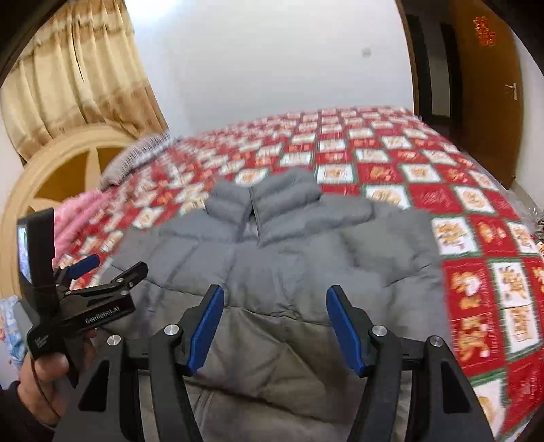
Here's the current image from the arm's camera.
- pixel of the red patterned bedspread: (x=391, y=170)
- lens-to-grey puffer jacket at (x=289, y=245) distance: 10 inches.
- farther item, the spot at (x=162, y=127) vs the spot at (x=308, y=311): The spot at (x=162, y=127).
- viewer distance to the spot at (x=248, y=238): 12 inches.
